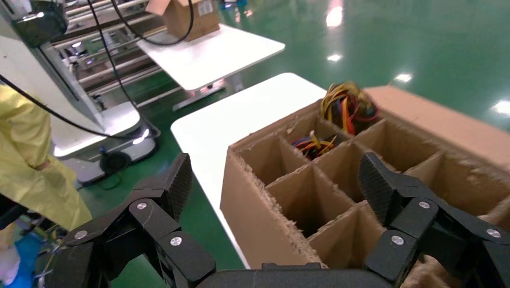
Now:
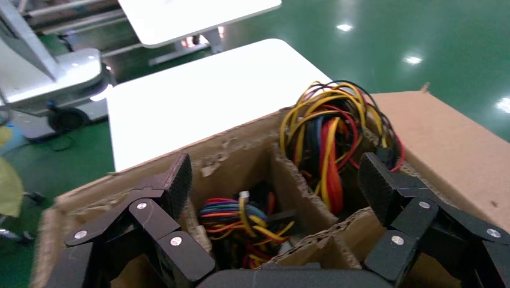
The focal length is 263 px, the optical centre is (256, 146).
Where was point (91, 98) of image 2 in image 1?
[133, 141]
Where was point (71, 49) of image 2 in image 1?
[104, 106]
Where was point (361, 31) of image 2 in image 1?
[351, 59]
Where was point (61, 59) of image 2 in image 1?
[105, 113]
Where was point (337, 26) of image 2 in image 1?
[328, 57]
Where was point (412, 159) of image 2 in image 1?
[384, 111]
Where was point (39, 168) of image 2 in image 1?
[96, 204]
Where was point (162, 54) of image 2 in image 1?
[183, 99]
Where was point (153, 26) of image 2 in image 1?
[190, 76]
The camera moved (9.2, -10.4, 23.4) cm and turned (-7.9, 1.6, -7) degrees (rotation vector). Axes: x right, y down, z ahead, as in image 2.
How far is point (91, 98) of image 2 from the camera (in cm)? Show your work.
In image 1: (133, 141)
Lens distortion: small
Without the rotation = (133, 141) rotated by (7.9, -1.6, 7) degrees = (126, 88)
Parallax in x = 126 - 91 = 35 px
Pixels from centre = 126 - 256 = -130 px
Depth = (focal length * move right - pixels from centre * move ahead) / parallax = (263 * 9.2 - (-130) * 23.4) / 35 = (2419.6 - (-3042)) / 35 = 5461.6 / 35 = 156.0 cm
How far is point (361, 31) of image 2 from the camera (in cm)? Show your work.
In image 1: (351, 59)
Lens distortion: small
Without the rotation = (351, 59) rotated by (7.9, -1.6, 7) degrees = (360, 31)
Parallax in x = 360 - 361 = -1 px, too small to triangulate
Depth by eye: about 215.6 cm
